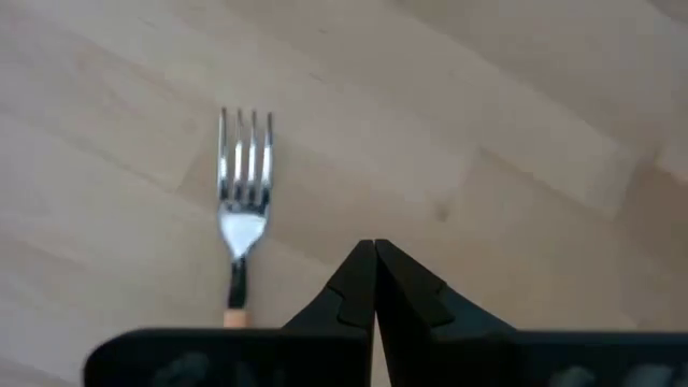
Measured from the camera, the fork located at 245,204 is 16.9 cm away.
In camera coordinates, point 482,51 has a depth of 19.3 cm.
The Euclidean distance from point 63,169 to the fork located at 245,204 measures 8.3 cm.
